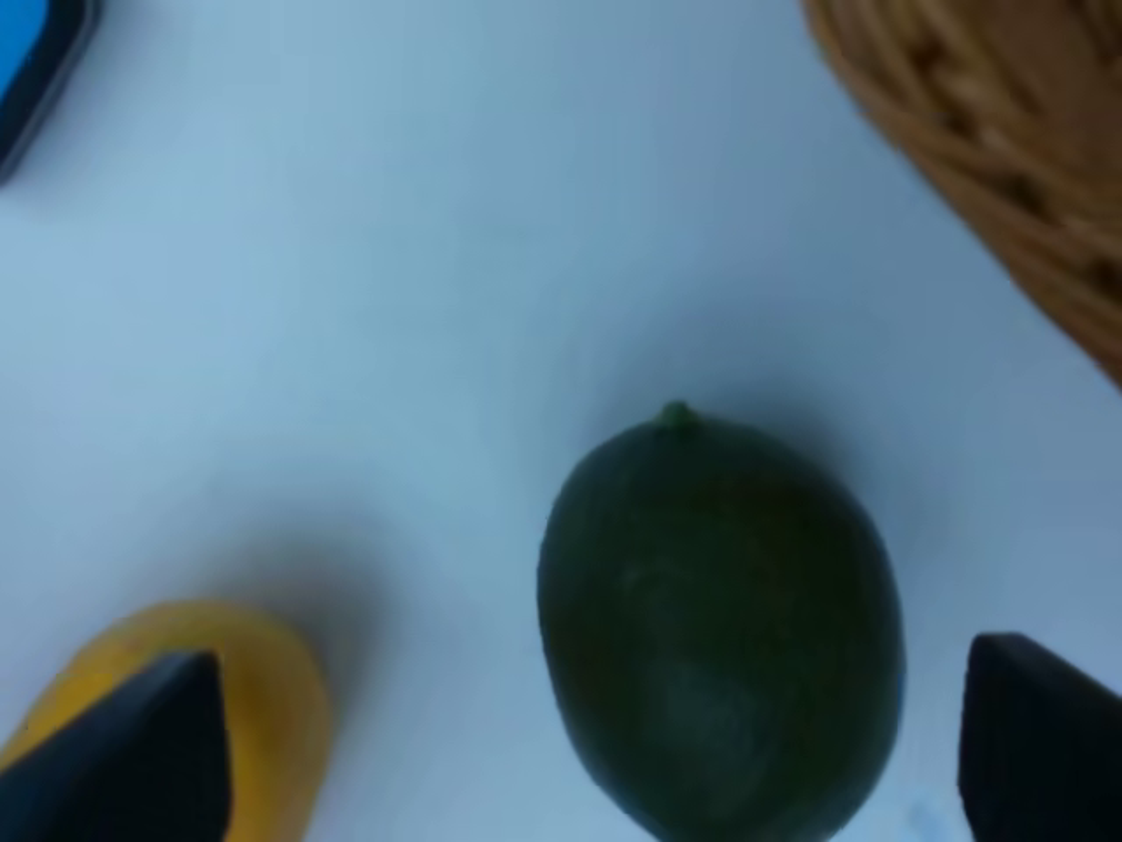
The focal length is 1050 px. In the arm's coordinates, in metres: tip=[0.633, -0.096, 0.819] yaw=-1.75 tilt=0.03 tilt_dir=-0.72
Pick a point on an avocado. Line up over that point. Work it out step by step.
Avocado: at (719, 623)
Spot straight below the gripper: (585, 537)
Error right in the picture: about 0.018 m
Error up in the picture: about -0.006 m
Picture right, in the arm's axes = (cos(yaw), sin(yaw)) = (cos(-1.75), sin(-1.75)) = (-0.178, -0.984)
Picture up, in the arm's axes = (-sin(yaw), cos(yaw)) = (0.984, -0.178)
Move = error right * picture right + error up * picture up = 0.018 * (-0.178, -0.984) + (-0.006) * (0.984, -0.178) = (-0.009, -0.017) m
New position = tip + move = (0.633, -0.096) + (-0.009, -0.017) = (0.624, -0.113) m
Distance to move = sqrt((-0.009)^2 + (-0.017)^2) = 0.019 m
Already lined up (within 0.02 m)? 0.019 < 0.02, so yes
